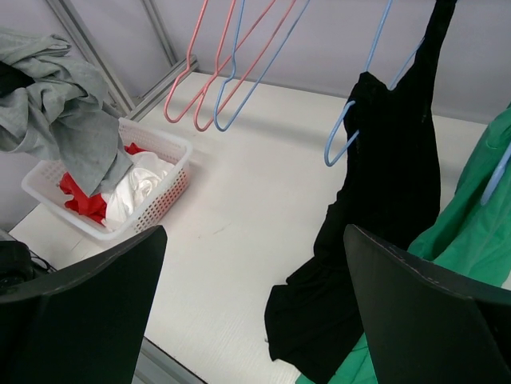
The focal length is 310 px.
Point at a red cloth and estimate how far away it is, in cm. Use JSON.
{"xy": [93, 207], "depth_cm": 66.0}
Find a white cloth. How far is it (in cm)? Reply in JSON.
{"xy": [149, 170], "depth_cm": 65.6}
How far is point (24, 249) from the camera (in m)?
0.550
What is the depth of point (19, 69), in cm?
45.8
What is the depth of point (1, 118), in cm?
42.4
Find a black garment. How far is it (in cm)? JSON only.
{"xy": [389, 195], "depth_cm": 51.7}
